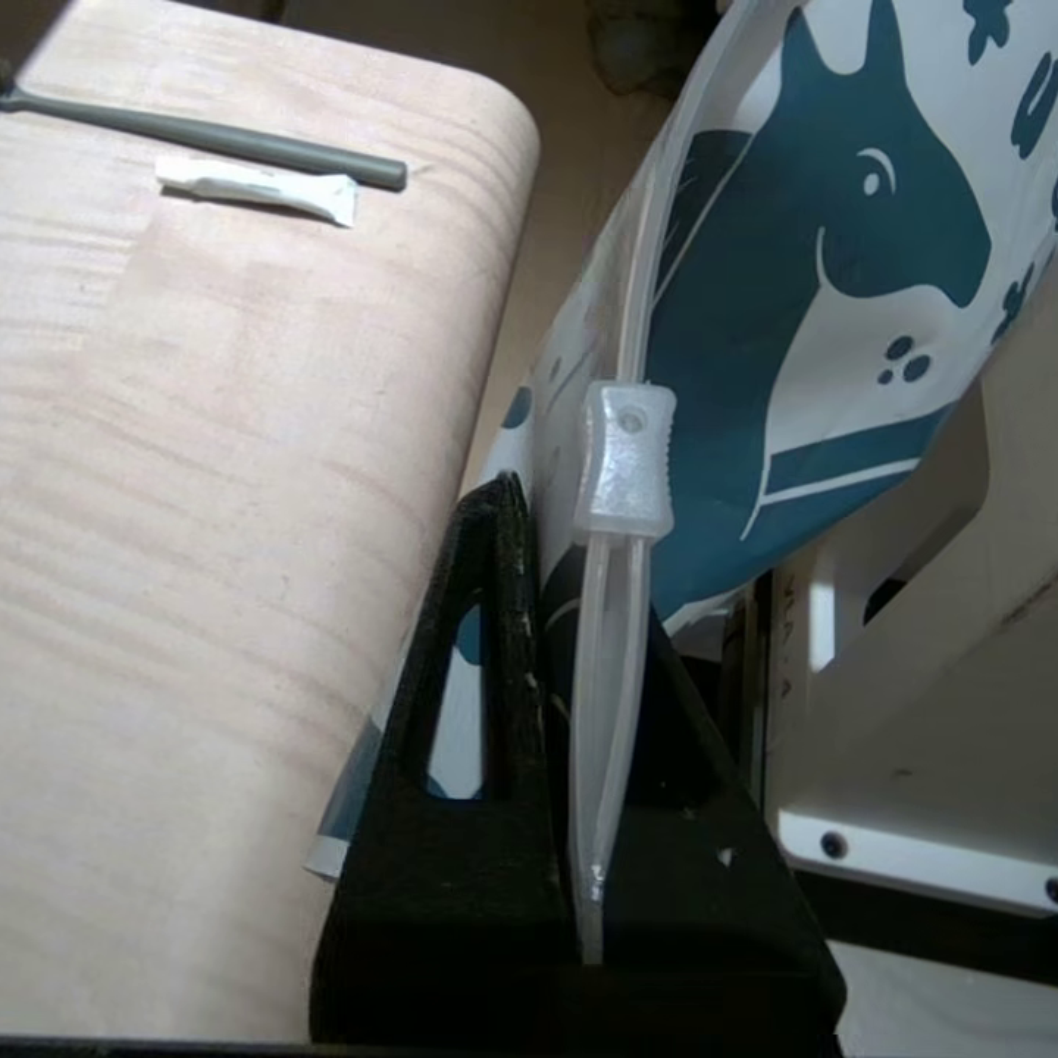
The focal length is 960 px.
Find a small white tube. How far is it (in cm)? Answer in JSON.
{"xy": [259, 187], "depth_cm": 35.2}
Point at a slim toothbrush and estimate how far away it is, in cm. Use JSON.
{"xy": [193, 134], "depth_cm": 36.6}
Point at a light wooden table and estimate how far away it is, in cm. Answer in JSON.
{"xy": [16, 588], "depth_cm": 27.4}
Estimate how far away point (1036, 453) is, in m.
0.261
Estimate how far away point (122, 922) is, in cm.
23.5
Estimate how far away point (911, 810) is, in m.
0.381
